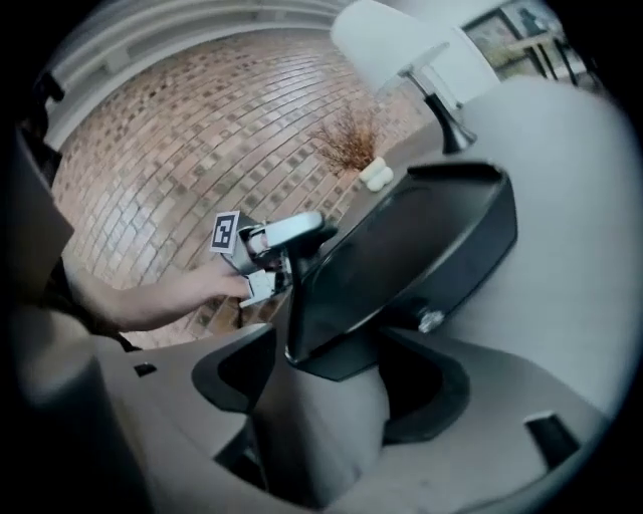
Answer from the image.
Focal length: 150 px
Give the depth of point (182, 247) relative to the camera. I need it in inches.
16.6 inches
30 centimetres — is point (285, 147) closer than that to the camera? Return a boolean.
false
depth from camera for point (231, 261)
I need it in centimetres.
19.9 centimetres
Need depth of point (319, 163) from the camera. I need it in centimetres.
66.2 centimetres
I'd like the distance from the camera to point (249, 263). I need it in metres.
0.193 metres
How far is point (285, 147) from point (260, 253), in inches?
24.5 inches
